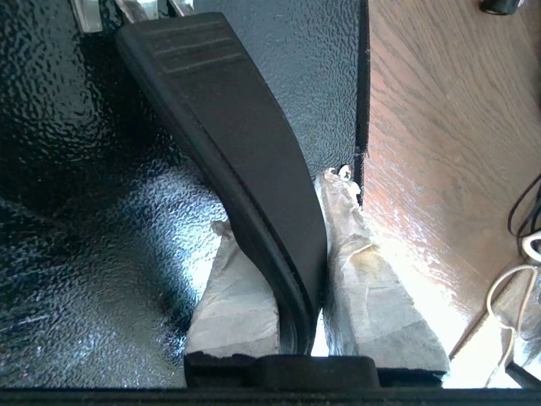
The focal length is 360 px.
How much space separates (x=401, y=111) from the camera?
432 mm

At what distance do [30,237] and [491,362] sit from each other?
92.5 centimetres

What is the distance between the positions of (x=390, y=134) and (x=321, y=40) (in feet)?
0.588

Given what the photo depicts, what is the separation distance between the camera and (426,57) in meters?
0.423

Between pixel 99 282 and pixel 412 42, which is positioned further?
pixel 412 42

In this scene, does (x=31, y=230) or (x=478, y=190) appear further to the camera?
(x=478, y=190)

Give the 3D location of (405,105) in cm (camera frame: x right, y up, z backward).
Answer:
(15.8, 11.4, -43.1)

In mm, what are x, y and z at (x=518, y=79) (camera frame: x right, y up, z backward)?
(339, 168, -503)

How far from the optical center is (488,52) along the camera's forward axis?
46.0cm

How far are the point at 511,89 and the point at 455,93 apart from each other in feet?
0.346

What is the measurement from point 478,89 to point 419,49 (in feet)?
0.420

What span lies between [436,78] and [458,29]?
0.186 feet

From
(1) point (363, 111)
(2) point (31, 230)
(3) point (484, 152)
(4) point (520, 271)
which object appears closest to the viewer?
(2) point (31, 230)

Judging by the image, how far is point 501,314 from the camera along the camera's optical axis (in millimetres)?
742

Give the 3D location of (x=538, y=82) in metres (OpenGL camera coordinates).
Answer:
(0.378, 0.171, -0.520)

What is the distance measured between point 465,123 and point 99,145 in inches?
17.93

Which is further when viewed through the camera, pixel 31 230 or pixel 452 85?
pixel 452 85

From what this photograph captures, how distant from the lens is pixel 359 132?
39.9cm

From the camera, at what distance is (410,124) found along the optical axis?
44.6 centimetres

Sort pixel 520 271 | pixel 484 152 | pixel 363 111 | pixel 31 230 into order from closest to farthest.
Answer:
pixel 31 230 < pixel 363 111 < pixel 484 152 < pixel 520 271

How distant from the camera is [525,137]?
0.566m

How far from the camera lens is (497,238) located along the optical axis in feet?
2.098

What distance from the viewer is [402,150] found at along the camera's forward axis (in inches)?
17.88
